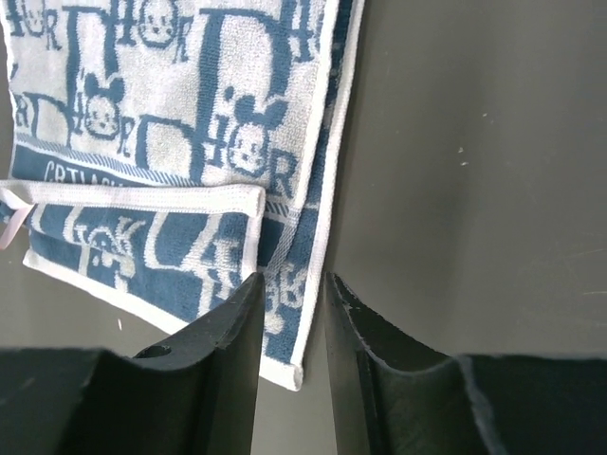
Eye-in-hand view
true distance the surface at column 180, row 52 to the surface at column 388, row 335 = 6.9 inches.
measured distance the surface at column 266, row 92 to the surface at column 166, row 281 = 5.1 inches.
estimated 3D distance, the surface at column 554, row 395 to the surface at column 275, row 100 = 6.2 inches.
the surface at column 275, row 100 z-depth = 6.6 inches.
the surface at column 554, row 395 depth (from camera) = 1.3 inches.
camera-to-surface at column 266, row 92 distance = 6.7 inches.
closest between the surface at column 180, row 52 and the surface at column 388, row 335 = The surface at column 388, row 335.
